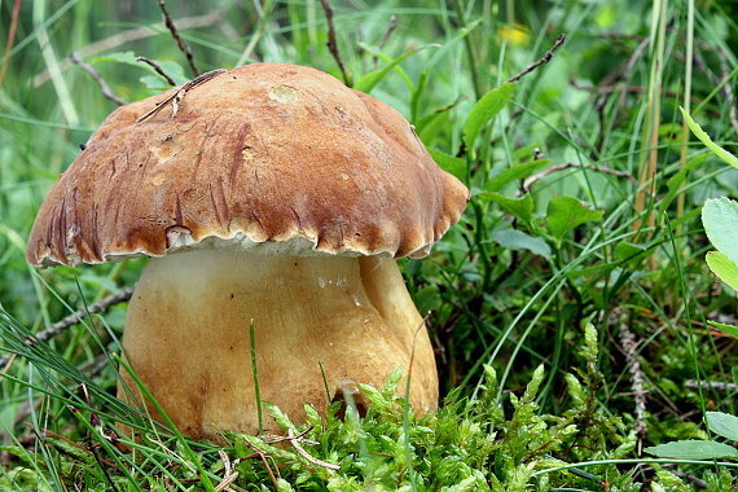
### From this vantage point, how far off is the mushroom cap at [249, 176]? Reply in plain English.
The mushroom cap at [249, 176] sits about 29.6 centimeters away.

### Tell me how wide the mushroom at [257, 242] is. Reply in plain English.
It measures about 12.7 centimeters.

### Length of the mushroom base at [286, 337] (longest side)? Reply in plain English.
Somewhere around 10.4 centimeters.

